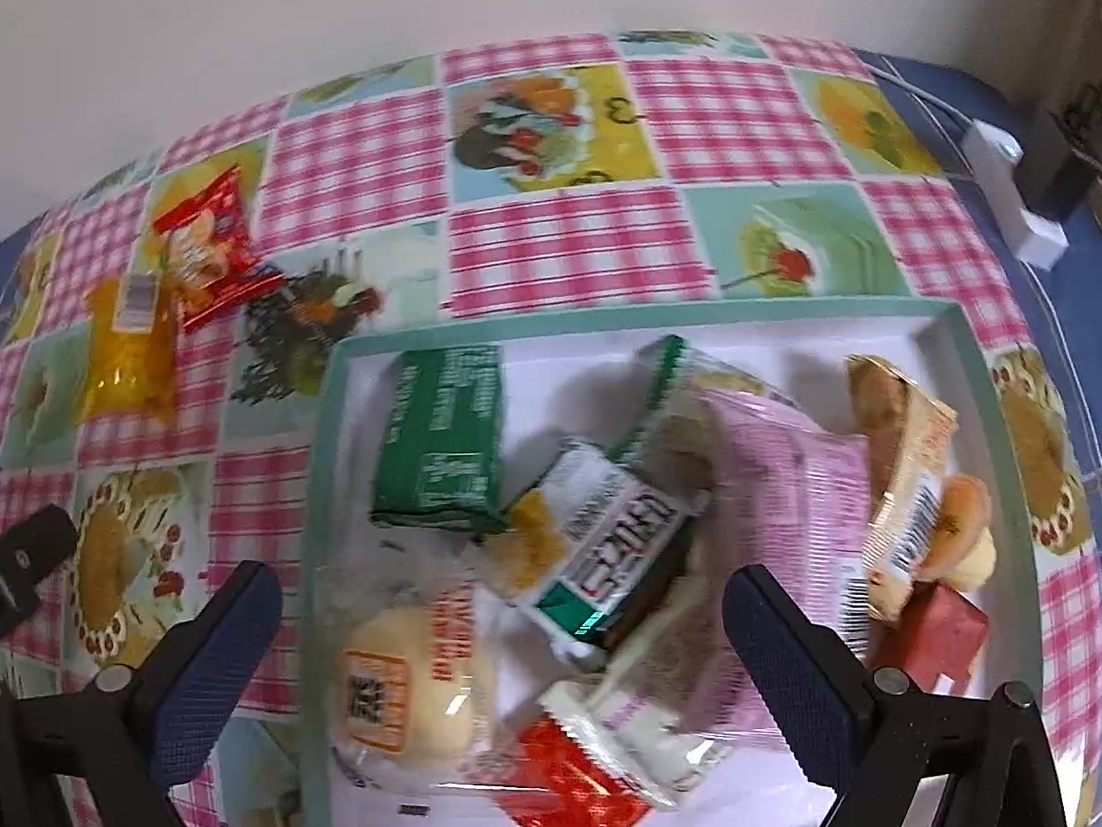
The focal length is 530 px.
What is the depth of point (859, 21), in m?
0.284
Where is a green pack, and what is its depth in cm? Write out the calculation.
Location: (441, 445)
Opposite edges: (380, 441), (501, 440)
Size in pixels = √((501 − 380)² + (441 − 440)²) = 121 px
Real size ≈ 4.4 cm
Depth = focal length × real size ÷ size in pixels = 530 × 4.4 ÷ 121 = 19.3 cm
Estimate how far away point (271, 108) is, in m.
0.346
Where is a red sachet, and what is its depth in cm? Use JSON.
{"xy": [570, 804], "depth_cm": 14.7}
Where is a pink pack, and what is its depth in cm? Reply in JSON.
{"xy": [808, 482], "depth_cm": 12.4}
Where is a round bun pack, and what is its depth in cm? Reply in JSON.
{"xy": [415, 681], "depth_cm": 13.8}
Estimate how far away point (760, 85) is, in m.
0.286
